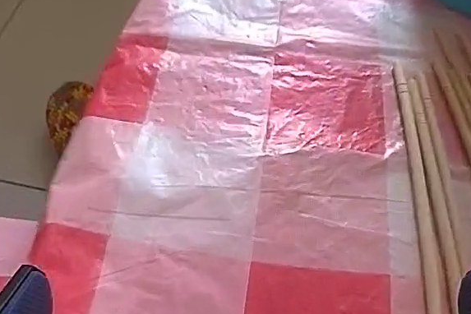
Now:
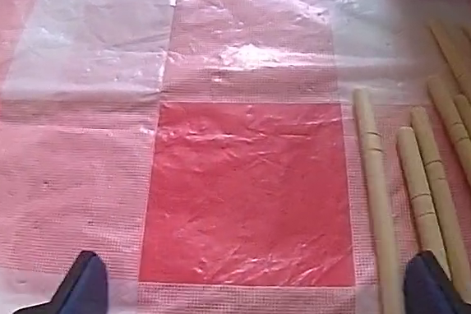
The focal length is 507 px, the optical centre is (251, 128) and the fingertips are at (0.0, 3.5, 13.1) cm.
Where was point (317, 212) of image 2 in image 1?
[366, 117]
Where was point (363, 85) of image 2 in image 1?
[394, 58]
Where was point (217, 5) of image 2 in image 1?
[307, 4]
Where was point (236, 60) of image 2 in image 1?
[320, 35]
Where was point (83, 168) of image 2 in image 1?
[229, 81]
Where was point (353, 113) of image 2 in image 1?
[390, 72]
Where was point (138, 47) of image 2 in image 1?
[259, 21]
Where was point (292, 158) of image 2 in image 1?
[351, 90]
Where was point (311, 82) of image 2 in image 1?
[363, 53]
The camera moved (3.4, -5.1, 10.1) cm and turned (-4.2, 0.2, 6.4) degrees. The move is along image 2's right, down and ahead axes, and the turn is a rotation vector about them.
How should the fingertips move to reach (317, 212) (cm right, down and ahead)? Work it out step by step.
In image 1: (366, 117)
Lens distortion: small
Without the rotation = (366, 117) rotated by (4.2, -0.2, -6.4) degrees = (361, 67)
Disparity in y = 67 − 212 = -145 px
Pixels from centre = 67 − 128 = -61 px
Depth = (focal length × move down − pixels from centre × move ahead) ÷ disparity = (507 × (-5.1) − (-61) × 10.1) ÷ (-145) = (-2585.7 − (-616.1)) ÷ (-145) = -1969.6 ÷ (-145) = 13.6 cm
Right of the camera = (x − centre x) × depth ÷ focal length = (317 − 251) × 13.6 ÷ 507 = 1.8 cm
Down from the camera = (y − centre y) × depth ÷ focal length = (212 − 128) × 13.6 ÷ 507 = 2.3 cm
Offset = (right, down, depth) − fingertips = (1.8, 2.3, 13.6) − (0.0, 3.5, 13.1) = (1.8, -1.2, 0.5) cm
Is that point where the fingertips would close? maybe
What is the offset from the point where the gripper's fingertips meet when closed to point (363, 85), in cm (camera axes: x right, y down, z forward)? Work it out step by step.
In image 1: (394, 58)
Lens distortion: small
Without the rotation = (394, 58) rotated by (4.2, -0.2, -6.4) degrees = (383, 4)
Disparity in y = 4 − 85 = -81 px
Pixels from centre = 4 − 128 = -124 px
Depth = (focal length × move down − pixels from centre × move ahead) ÷ disparity = (507 × (-5.1) − (-124) × 10.1) ÷ (-81) = (-2585.7 − (-1252.4)) ÷ (-81) = -1333.3 ÷ (-81) = 16.5 cm
Right of the camera = (x − centre x) × depth ÷ focal length = (363 − 251) × 16.5 ÷ 507 = 3.6 cm
Down from the camera = (y − centre y) × depth ÷ focal length = (85 − 128) × 16.5 ÷ 507 = -1.4 cm
Offset = (right, down, depth) − fingertips = (3.6, -1.4, 16.5) − (0.0, 3.5, 13.1) = (3.6, -4.9, 3.4) cm
Is that point where the fingertips would close? no
